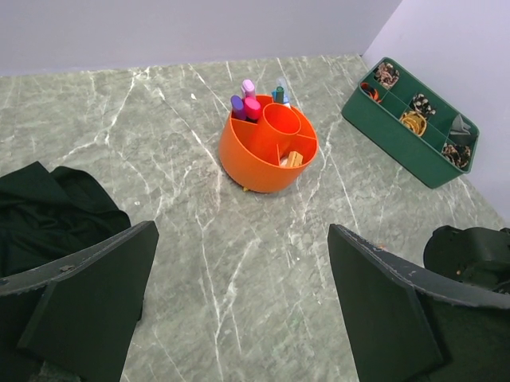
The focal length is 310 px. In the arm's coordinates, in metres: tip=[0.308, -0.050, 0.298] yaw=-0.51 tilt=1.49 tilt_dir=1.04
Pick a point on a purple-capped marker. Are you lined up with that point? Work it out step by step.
Purple-capped marker: pixel (237, 105)
Going straight down, the gripper lands at: (169, 334)
Offset right in the image ≈ 0.033 m
Offset up in the image ≈ 0.285 m
Image right, in the arm's axes = (cos(yaw), sin(yaw)) = (cos(-0.51), sin(-0.51)) = (0.873, -0.488)
Image up, in the arm's axes = (-sin(yaw), cos(yaw)) = (0.488, 0.873)
Move = offset right × image right + offset up × image up = 0.033 × (0.873, -0.488) + 0.285 × (0.488, 0.873) = (0.168, 0.233) m
Target = tip + move = (0.308, -0.050) + (0.168, 0.233) = (0.476, 0.183) m
Distance to move = √(0.168² + 0.233²) = 0.287 m
Lined up (within 0.02 m)? 0.287 ≥ 0.02, so no
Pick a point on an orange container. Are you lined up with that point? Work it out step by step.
Orange container: pixel (289, 131)
Going straight down, the gripper lands at: (169, 334)
Offset right in the image ≈ 0.128 m
Offset up in the image ≈ 0.294 m
Image right, in the arm's axes = (cos(yaw), sin(yaw)) = (cos(-0.51), sin(-0.51)) = (0.873, -0.488)
Image up, in the arm's axes = (-sin(yaw), cos(yaw)) = (0.488, 0.873)
Move = offset right × image right + offset up × image up = 0.128 × (0.873, -0.488) + 0.294 × (0.488, 0.873) = (0.255, 0.194) m
Target = tip + move = (0.308, -0.050) + (0.255, 0.194) = (0.563, 0.144) m
Distance to move = √(0.255² + 0.194²) = 0.320 m
Lined up (within 0.02 m)? 0.320 ≥ 0.02, so no
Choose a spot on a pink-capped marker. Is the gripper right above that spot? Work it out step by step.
Pink-capped marker: pixel (249, 87)
Going straight down, the gripper lands at: (169, 334)
Offset right in the image ≈ 0.045 m
Offset up in the image ≈ 0.316 m
Image right, in the arm's axes = (cos(yaw), sin(yaw)) = (cos(-0.51), sin(-0.51)) = (0.873, -0.488)
Image up, in the arm's axes = (-sin(yaw), cos(yaw)) = (0.488, 0.873)
Move = offset right × image right + offset up × image up = 0.045 × (0.873, -0.488) + 0.316 × (0.488, 0.873) = (0.193, 0.254) m
Target = tip + move = (0.308, -0.050) + (0.193, 0.254) = (0.501, 0.204) m
Distance to move = √(0.193² + 0.254²) = 0.319 m
Lined up (within 0.02 m)? 0.319 ≥ 0.02, so no
